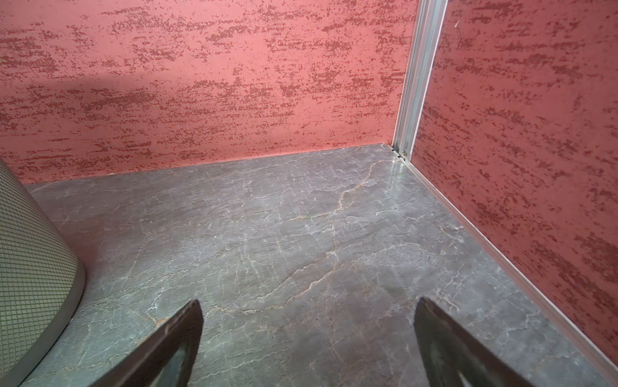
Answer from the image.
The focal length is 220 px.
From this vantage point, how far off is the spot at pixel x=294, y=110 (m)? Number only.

0.437

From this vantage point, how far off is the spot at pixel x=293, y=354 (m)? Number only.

0.182

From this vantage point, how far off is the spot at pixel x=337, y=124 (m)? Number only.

0.467

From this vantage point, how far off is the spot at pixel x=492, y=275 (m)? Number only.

0.227

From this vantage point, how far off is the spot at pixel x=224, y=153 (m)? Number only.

0.466

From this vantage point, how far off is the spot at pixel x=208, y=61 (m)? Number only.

0.370

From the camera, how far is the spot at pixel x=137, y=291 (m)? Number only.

0.234

